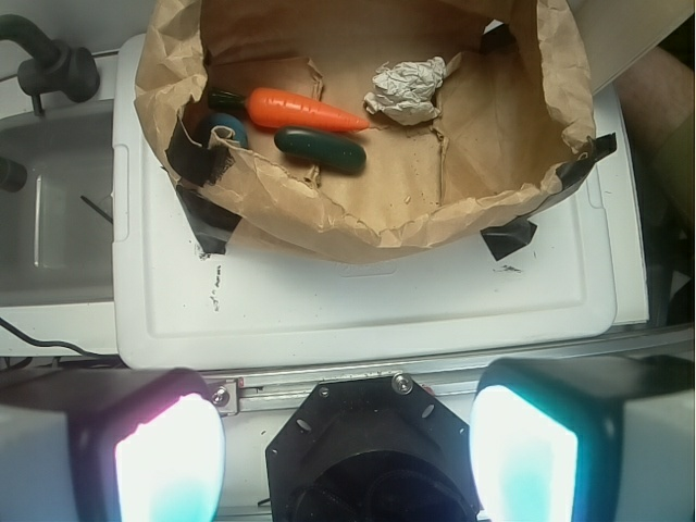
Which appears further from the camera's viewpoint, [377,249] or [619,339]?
[619,339]

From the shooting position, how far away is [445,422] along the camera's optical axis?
0.259m

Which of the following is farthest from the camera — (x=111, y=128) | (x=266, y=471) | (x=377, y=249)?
(x=111, y=128)

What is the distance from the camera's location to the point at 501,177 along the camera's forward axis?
0.291 metres

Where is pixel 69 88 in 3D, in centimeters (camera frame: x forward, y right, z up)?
(31.0, -24.3, 16.5)

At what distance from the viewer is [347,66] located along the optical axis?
301mm

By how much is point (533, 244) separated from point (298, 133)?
0.210 m

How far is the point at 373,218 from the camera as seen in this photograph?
29.3 cm

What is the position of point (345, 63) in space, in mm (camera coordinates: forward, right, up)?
(301, 13, 173)

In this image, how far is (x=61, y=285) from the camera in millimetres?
312

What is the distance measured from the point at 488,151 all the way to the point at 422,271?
4.55 inches

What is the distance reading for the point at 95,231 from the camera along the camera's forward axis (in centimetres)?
31.7

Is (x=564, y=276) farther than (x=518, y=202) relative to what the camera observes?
Yes

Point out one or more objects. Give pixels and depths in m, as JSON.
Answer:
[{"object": "white paper", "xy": [409, 88], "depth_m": 0.268}, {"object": "white tray-like lid", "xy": [371, 306], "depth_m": 0.289}, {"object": "sink", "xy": [54, 207], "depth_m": 0.322}]

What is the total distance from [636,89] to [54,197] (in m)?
0.676

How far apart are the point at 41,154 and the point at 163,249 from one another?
0.173 meters

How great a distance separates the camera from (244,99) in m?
0.286

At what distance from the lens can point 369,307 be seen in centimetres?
28.9
